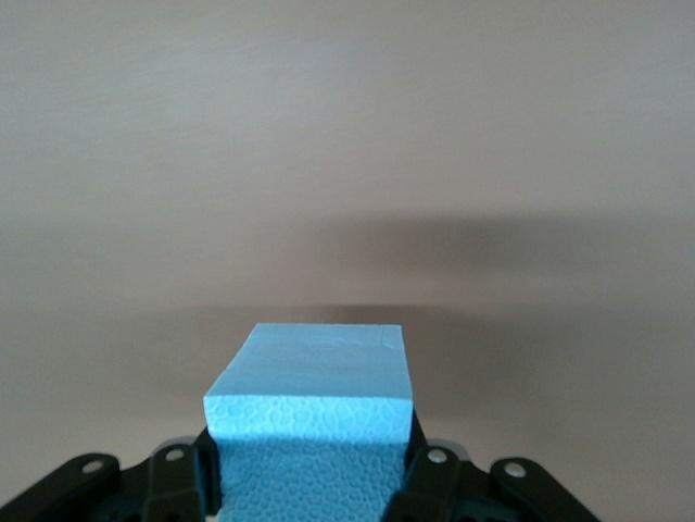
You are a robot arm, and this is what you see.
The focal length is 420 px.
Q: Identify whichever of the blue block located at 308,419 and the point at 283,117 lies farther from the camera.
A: The point at 283,117.
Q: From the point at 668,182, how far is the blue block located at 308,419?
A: 21.8 cm.
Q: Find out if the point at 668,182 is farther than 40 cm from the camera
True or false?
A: False.
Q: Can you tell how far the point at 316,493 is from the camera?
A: 12.0 cm.
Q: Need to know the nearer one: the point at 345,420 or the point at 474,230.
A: The point at 345,420.
